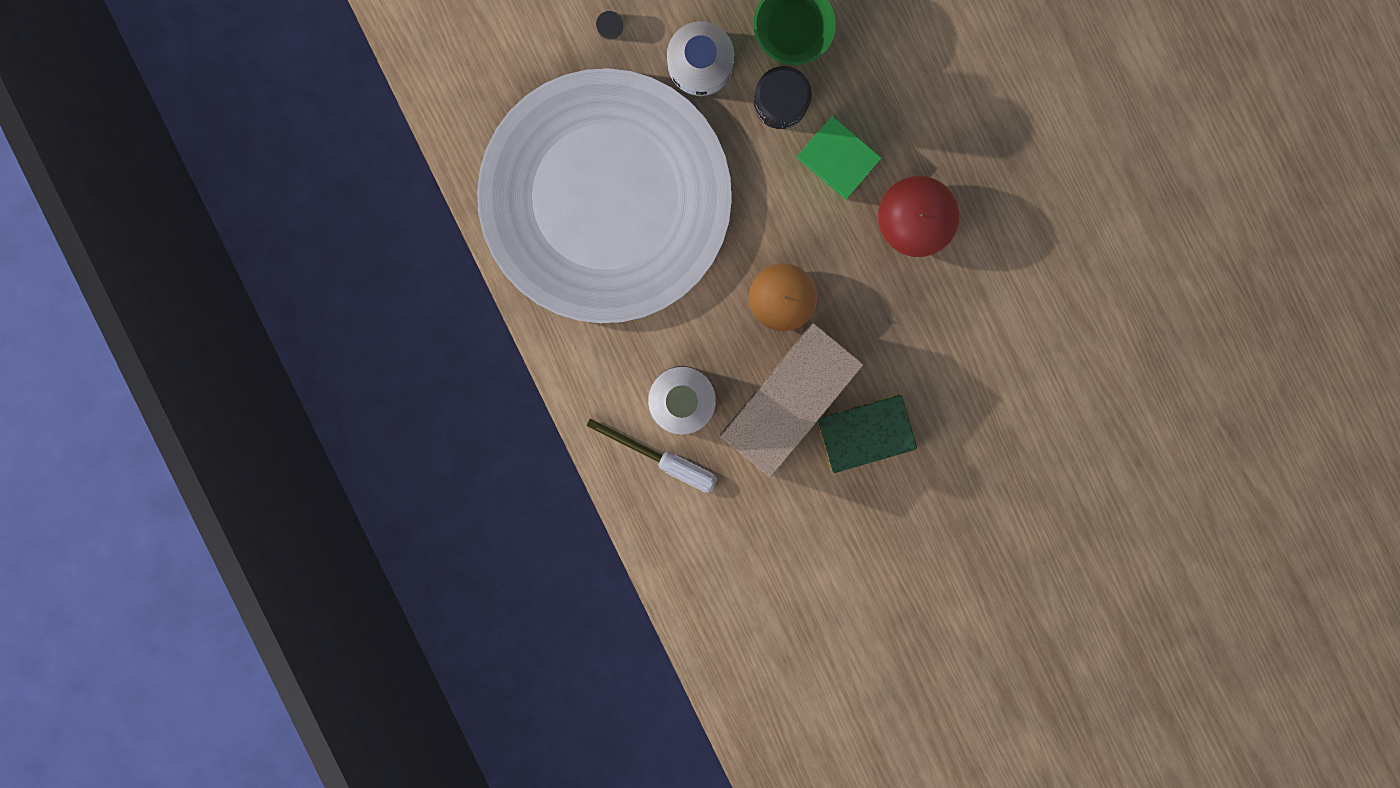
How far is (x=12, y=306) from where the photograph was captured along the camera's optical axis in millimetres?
4688

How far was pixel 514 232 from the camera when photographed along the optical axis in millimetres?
3769

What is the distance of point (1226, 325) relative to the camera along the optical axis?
3.78 meters

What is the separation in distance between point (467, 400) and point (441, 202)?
0.793ft

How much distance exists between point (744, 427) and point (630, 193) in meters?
0.26

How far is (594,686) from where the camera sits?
469.6cm

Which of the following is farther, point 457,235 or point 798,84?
point 457,235

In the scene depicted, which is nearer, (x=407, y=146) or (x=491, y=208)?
(x=491, y=208)

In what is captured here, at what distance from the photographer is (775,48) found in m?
3.77

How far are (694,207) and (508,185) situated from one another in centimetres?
18.2

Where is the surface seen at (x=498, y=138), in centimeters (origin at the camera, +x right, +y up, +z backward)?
(-19.5, 24.8, -375.7)

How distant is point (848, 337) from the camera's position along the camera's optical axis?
3783 mm

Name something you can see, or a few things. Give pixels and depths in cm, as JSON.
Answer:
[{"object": "box", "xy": [791, 400], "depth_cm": 369.9}, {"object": "bottle", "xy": [682, 400], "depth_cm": 361.3}]

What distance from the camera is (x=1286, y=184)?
3.78 metres

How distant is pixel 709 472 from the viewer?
12.376 ft

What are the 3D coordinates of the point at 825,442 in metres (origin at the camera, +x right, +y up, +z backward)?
(0.122, -0.047, -3.753)

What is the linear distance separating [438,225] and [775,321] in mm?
1040
